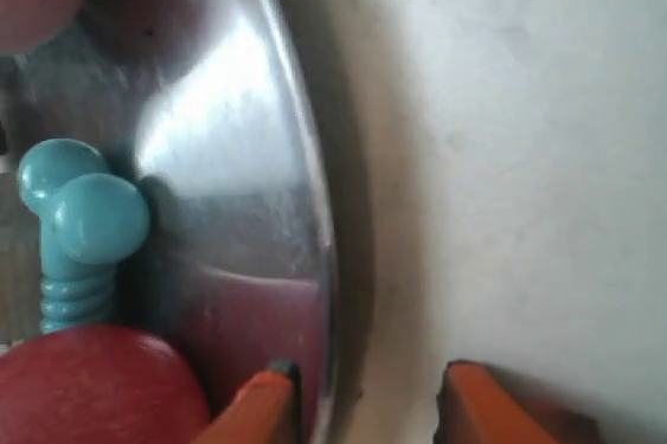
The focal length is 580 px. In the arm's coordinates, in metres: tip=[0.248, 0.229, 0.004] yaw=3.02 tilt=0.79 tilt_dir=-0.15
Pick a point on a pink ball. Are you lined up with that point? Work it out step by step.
Pink ball: pixel (32, 12)
Spot straight below the gripper: (430, 371)
Offset right in the picture ≈ -0.151 m
Offset up in the picture ≈ 0.077 m
Picture right, in the arm's axes = (cos(yaw), sin(yaw)) = (cos(3.02), sin(3.02)) = (-0.993, 0.121)
Picture up, in the arm's axes = (-sin(yaw), cos(yaw)) = (-0.121, -0.993)
Move = offset right · picture right + offset up · picture up = -0.151 · (-0.993, 0.121) + 0.077 · (-0.121, -0.993) = (0.141, -0.095) m
New position = tip + move = (0.248, 0.229) + (0.141, -0.095) = (0.389, 0.134) m
Length of the move = √(0.141² + (-0.095)²) = 0.170 m
Lined up (within 0.02 m)? 0.170 ≥ 0.02, so no
